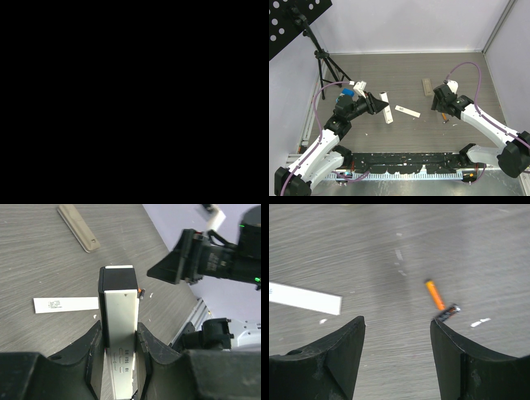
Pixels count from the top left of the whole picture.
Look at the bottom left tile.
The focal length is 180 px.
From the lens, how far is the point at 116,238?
54.8 centimetres

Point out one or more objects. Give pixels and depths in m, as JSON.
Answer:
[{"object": "remote", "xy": [120, 306], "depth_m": 0.103}]

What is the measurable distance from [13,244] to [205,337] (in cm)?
51.3

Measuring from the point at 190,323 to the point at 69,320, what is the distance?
1.503 feet

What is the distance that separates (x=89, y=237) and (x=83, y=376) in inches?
16.65

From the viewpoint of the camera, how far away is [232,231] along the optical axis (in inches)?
25.64

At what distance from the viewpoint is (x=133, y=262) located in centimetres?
56.3

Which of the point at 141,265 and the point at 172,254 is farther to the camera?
the point at 141,265

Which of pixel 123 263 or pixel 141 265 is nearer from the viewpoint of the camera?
pixel 123 263

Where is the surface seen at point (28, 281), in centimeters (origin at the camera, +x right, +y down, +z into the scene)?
(-18.9, -3.7, 31.5)

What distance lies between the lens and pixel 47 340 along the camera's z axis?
30.4cm

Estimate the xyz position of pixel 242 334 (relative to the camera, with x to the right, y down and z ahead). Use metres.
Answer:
(0.285, 0.084, 0.461)

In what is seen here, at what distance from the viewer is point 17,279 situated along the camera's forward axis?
0.304 meters

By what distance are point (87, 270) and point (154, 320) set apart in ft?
0.801

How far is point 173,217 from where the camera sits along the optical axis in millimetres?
732

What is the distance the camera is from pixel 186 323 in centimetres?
64.9

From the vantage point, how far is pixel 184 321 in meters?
0.645

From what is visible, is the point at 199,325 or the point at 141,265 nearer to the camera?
the point at 141,265
